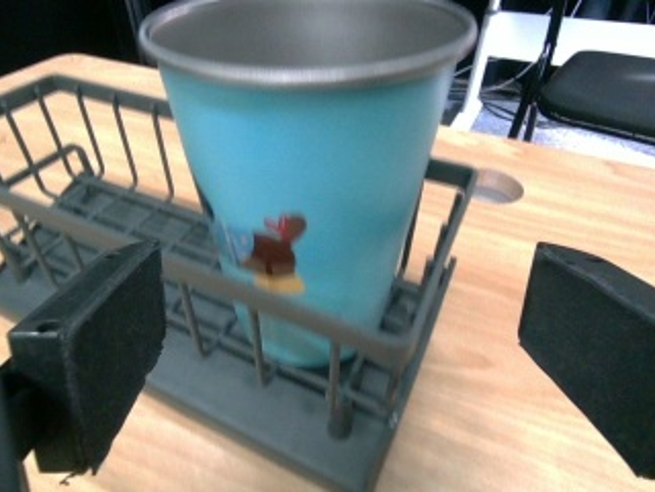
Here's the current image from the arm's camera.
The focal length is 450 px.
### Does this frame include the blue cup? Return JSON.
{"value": true}

